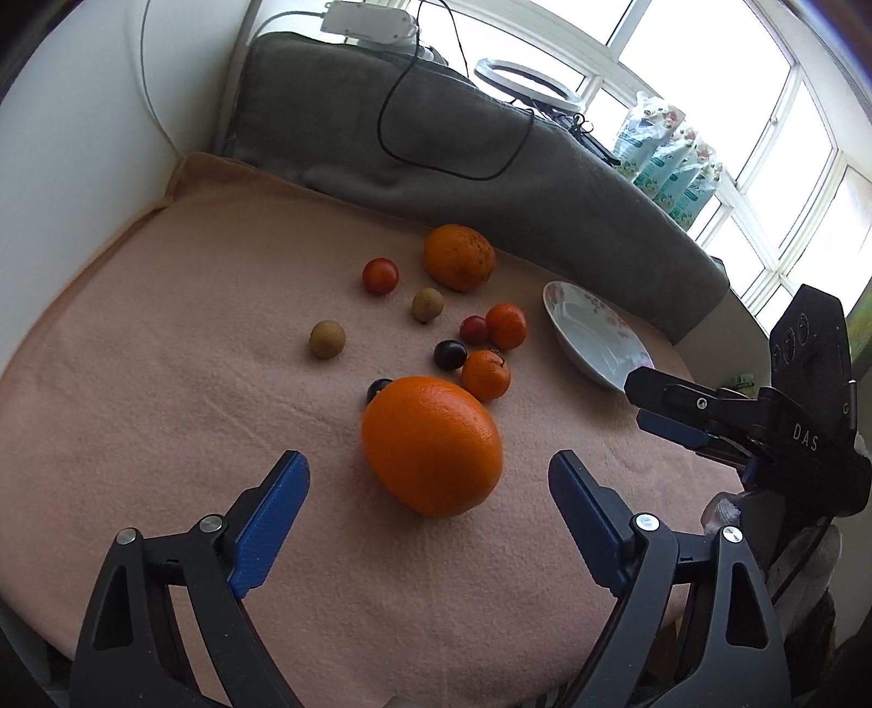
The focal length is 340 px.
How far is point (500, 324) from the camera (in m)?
0.278
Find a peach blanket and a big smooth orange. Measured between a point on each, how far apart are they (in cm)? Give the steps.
Peach blanket: pixel (164, 392), depth ≈ 14.5 cm
Big smooth orange: pixel (432, 444), depth ≈ 14.1 cm
Offset across the image ≈ 15.3 cm
Depth offset = 14.5 - 14.1 = 0.4 cm
Straight-line distance = √(offset across the image² + depth offset²) = √(15.3² + 0.4²) = 15.3 cm
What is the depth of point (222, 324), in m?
0.194
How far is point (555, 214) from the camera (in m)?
0.360
